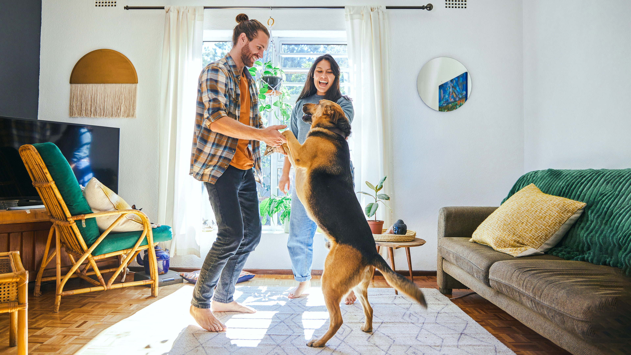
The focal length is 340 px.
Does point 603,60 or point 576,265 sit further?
point 603,60

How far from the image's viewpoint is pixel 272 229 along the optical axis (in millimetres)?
3645

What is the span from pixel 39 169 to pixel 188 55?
1771 millimetres

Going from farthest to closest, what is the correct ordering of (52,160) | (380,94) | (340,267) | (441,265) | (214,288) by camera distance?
(380,94) → (441,265) → (52,160) → (214,288) → (340,267)

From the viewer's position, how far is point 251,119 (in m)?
2.10

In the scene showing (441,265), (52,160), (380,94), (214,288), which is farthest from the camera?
(380,94)

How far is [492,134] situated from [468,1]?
1380mm

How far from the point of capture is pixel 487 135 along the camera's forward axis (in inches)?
137

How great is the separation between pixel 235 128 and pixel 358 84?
6.69 feet

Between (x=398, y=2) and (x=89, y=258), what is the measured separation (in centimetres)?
355

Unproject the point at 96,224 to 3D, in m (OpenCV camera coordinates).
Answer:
(-1.55, 0.33, 2.42)

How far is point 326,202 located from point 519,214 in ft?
4.47

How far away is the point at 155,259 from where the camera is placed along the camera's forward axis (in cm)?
267

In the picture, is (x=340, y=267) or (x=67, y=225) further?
(x=67, y=225)

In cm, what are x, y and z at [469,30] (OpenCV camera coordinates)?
(158, -151, 350)

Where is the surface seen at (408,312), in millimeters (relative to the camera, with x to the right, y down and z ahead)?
(600, 872, 2203)

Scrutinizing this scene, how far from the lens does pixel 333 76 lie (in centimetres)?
234

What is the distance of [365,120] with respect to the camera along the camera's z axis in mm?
3389

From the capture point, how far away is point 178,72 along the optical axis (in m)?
3.40

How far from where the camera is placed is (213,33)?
11.9ft

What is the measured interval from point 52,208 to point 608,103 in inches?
155

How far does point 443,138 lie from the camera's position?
348 cm

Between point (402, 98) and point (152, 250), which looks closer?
point (152, 250)
